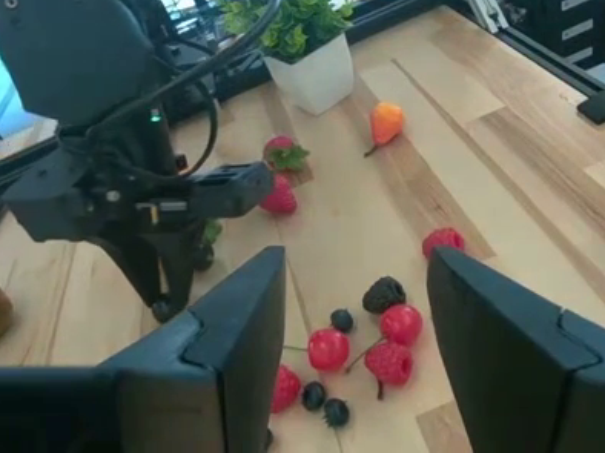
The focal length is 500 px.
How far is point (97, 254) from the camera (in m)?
0.465
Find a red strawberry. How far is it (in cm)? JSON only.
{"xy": [287, 390], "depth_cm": 28.3}
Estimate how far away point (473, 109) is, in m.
0.439
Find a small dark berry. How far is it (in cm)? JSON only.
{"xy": [341, 321], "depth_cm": 30.9}
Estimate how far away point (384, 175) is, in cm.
41.3
